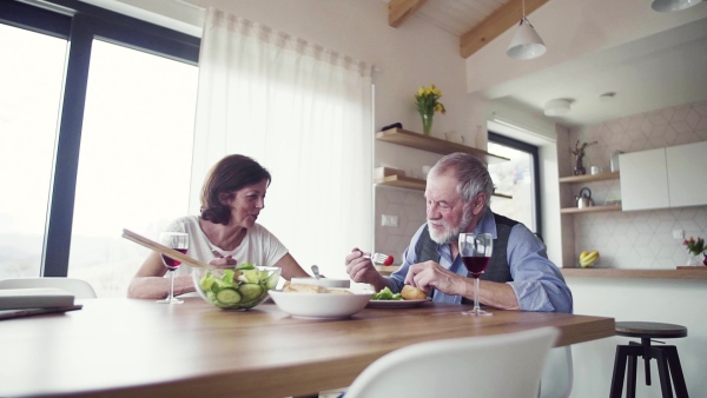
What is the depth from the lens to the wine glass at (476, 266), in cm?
115.4
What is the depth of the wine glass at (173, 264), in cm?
129.6
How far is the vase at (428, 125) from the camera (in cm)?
388.5
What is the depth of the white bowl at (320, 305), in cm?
97.4
